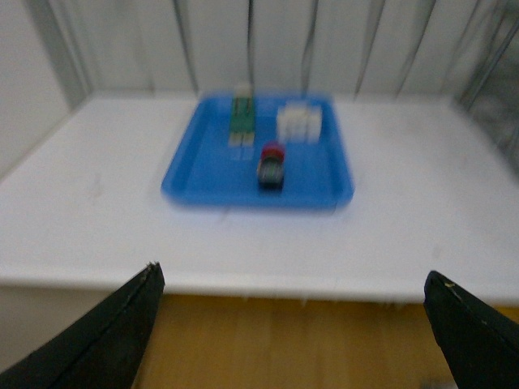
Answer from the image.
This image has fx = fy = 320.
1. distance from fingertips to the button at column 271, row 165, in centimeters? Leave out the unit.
37.6
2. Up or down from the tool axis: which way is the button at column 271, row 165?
down
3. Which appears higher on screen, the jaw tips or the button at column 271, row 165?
the button at column 271, row 165
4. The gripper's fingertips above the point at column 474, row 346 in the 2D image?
yes
